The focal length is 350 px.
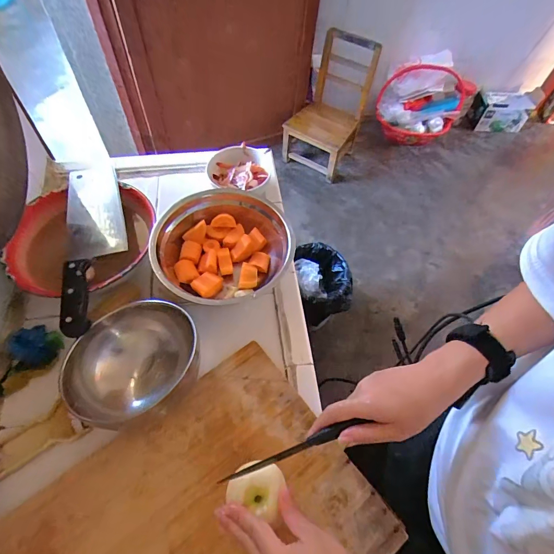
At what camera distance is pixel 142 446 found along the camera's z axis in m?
0.41

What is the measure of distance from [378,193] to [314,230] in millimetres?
459

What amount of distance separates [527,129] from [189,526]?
2.64 metres

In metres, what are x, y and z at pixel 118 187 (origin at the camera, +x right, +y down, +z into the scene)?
(-0.253, -0.143, 0.551)

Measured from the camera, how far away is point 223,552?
0.36 meters

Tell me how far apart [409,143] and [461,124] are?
0.37 m

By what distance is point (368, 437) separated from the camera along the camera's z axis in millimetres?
318

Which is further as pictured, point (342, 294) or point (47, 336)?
point (342, 294)

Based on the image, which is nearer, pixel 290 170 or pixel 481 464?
pixel 481 464

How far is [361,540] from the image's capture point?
36.2 centimetres

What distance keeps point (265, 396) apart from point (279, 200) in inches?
13.78

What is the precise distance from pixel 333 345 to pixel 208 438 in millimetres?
937

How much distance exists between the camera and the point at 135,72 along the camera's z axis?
4.341 ft

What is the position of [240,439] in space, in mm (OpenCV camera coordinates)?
(-43, 194, 414)

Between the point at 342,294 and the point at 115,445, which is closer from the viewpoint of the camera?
the point at 115,445

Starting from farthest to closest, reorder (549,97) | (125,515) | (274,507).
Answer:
(549,97), (125,515), (274,507)

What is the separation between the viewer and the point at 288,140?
1.71 m

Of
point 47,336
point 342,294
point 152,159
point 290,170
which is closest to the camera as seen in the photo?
point 47,336

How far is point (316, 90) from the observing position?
5.910ft

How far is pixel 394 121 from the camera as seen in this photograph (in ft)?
6.09

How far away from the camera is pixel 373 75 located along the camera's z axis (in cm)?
165.3

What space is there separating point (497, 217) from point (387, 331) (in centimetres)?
76.6

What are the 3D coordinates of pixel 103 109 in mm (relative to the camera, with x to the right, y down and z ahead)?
(-716, -692, 1428)
